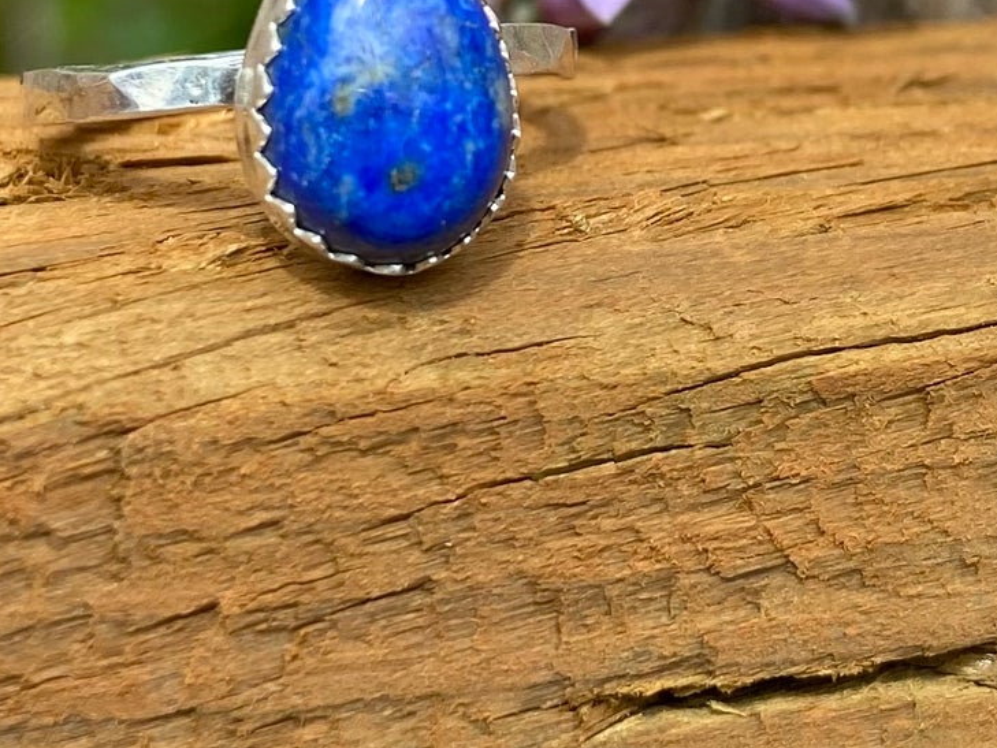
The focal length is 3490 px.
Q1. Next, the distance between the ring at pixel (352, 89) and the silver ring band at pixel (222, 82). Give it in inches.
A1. 0.4 inches

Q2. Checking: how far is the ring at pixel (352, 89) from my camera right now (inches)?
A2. 4.9 inches

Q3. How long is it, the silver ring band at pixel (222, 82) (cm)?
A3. 2.1 centimetres

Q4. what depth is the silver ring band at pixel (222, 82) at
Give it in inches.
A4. 5.3 inches

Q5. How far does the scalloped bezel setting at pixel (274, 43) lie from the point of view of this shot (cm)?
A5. 12.9 centimetres

